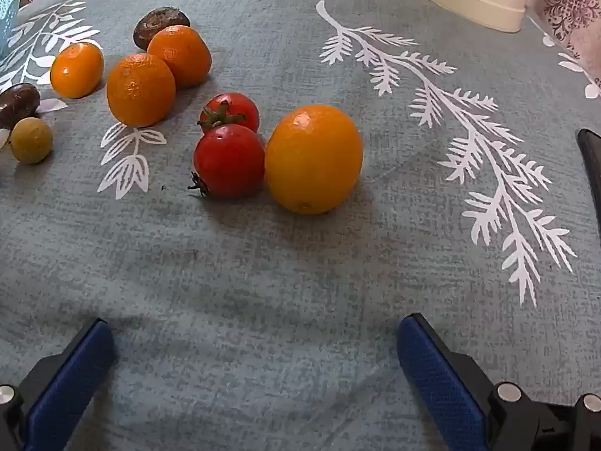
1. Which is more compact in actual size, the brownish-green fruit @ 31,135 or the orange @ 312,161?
the brownish-green fruit
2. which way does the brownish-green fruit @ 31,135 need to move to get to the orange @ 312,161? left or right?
right
